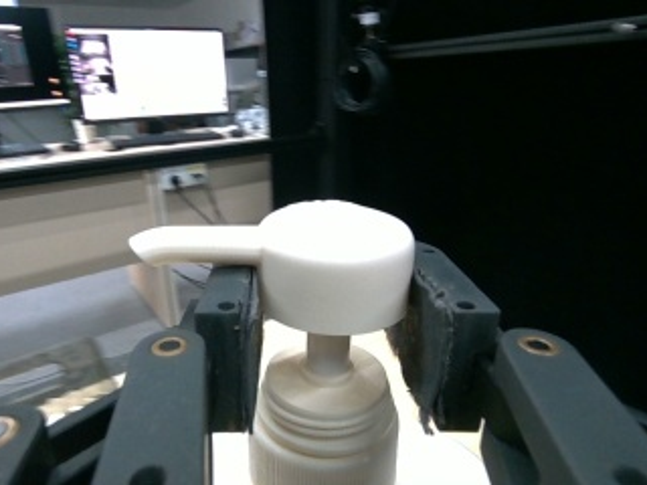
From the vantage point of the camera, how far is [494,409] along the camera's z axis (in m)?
0.076

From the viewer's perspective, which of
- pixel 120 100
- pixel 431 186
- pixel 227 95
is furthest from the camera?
pixel 227 95

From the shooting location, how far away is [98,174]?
100.1cm

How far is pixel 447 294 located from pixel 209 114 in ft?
6.235

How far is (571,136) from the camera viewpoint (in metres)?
0.975

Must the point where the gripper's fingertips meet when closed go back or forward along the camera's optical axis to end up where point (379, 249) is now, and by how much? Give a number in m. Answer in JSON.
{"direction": "back", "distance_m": 0.027}

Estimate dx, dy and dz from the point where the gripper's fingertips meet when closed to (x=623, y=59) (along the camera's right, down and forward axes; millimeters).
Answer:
(575, -360, 770)

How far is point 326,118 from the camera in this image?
1.331m

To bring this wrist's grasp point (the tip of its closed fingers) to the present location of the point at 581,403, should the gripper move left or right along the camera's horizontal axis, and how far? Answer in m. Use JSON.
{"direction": "right", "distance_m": 0.033}

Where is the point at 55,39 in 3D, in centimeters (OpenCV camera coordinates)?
(-98.0, -74.5, 152.8)

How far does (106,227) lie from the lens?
1.523 m

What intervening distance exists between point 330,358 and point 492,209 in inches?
44.31

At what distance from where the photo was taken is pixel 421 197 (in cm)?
127.8

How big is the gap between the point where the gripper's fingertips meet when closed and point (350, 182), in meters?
1.320

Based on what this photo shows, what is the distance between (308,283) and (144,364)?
3.4cm

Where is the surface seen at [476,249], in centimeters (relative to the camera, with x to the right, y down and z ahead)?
(40.4, 1.9, 120.0)

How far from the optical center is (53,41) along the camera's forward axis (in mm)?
1526

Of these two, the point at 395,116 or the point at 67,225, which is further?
the point at 67,225

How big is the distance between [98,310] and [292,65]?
1.418m

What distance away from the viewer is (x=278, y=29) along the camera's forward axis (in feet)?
4.068

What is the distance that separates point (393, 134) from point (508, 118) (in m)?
0.323

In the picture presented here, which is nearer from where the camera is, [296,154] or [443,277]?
[443,277]

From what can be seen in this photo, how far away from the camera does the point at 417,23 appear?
1146 mm

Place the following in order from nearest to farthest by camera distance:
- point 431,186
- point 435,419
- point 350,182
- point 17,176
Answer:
point 435,419, point 17,176, point 431,186, point 350,182

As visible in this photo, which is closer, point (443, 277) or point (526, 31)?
point (443, 277)

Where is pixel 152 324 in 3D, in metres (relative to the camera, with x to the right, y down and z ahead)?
(-0.739, 0.355, 1.846)

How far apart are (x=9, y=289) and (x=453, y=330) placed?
171.1cm
